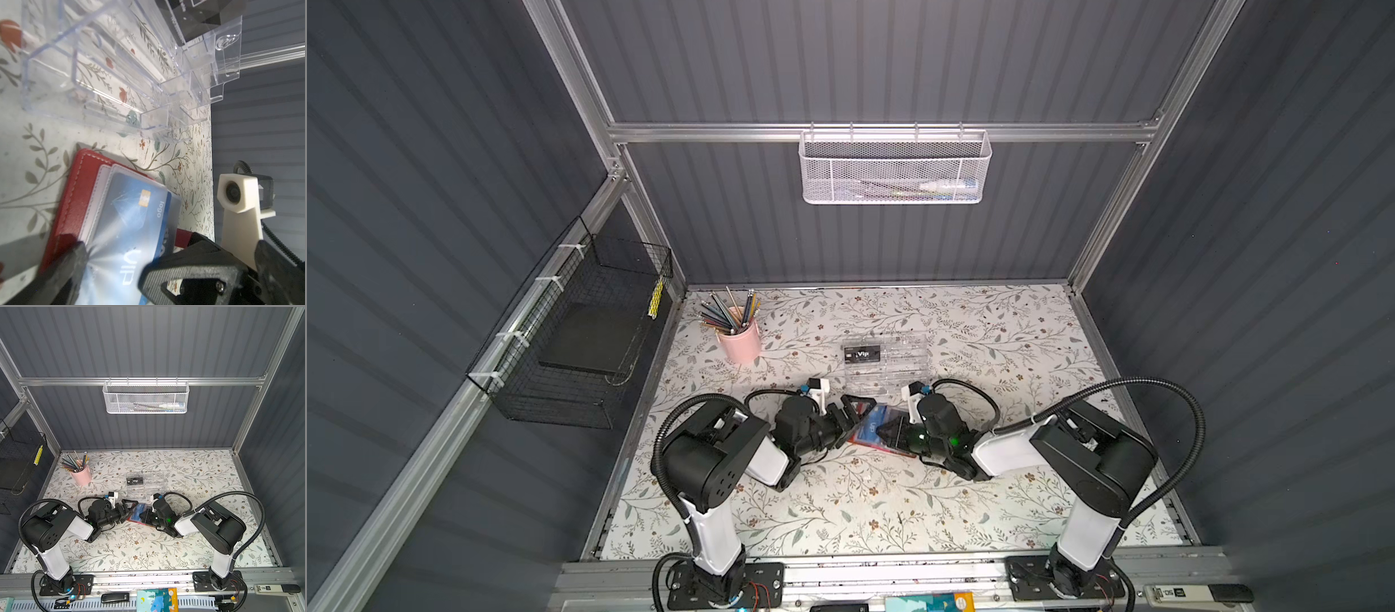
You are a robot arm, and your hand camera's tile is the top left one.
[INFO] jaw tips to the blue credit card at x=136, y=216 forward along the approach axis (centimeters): 2.7
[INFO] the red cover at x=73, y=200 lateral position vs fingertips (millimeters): left: 50
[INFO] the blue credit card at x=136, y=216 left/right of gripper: left
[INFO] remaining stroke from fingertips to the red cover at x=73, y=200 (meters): 0.007
